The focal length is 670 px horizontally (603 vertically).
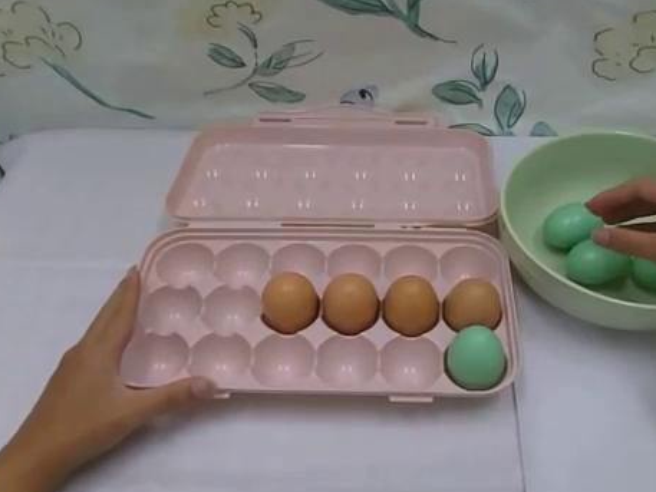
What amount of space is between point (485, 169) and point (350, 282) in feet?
0.693

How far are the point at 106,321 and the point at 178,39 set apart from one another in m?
0.299

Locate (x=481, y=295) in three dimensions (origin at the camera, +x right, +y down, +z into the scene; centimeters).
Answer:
(11.9, 4.2, 52.1)

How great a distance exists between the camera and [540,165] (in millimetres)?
579

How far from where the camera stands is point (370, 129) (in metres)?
0.696

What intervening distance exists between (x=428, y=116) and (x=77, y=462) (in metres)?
0.462

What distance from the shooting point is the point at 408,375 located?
1.673ft

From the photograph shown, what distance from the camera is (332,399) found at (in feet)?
1.674

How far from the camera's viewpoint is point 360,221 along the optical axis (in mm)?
588

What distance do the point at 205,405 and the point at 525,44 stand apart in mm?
457

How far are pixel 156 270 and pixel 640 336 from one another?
15.92 inches

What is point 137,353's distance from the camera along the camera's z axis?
54.6 cm

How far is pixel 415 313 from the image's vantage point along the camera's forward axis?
528 millimetres

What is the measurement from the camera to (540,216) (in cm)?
58.3

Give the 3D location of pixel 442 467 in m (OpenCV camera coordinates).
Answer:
(0.081, 0.169, 0.484)

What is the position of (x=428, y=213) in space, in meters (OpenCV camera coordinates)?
(0.091, -0.033, 0.603)

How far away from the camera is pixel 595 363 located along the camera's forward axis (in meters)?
0.531
